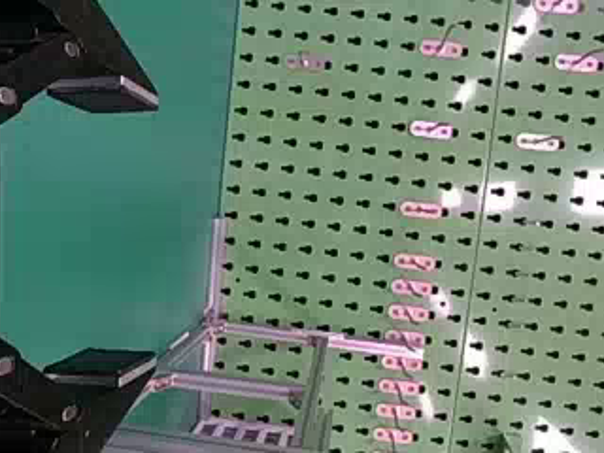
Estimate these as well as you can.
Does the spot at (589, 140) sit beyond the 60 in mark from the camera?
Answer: No
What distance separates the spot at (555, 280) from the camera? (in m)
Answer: Maybe 0.726 m.
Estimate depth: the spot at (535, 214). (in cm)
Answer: Depth: 72.4 cm.
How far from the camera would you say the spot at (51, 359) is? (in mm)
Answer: 394 mm, roughly.
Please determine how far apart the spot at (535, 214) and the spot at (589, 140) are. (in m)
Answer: Approximately 0.167 m.
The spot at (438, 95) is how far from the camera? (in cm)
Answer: About 73.3 cm from the camera.
